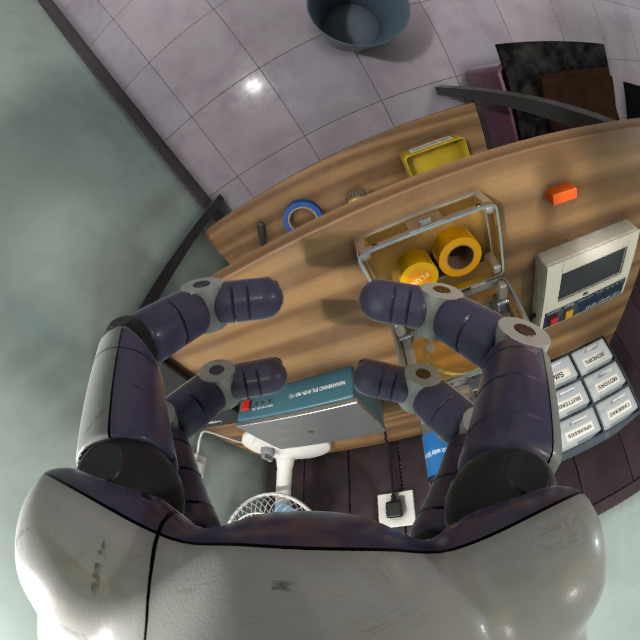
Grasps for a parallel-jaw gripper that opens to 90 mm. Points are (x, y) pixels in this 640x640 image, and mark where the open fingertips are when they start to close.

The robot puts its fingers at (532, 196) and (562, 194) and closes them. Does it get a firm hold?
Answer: No

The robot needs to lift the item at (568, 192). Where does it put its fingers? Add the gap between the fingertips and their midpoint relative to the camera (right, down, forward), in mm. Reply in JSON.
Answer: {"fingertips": [[557, 175], [558, 206]], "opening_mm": 35, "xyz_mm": [225, -121, 175]}

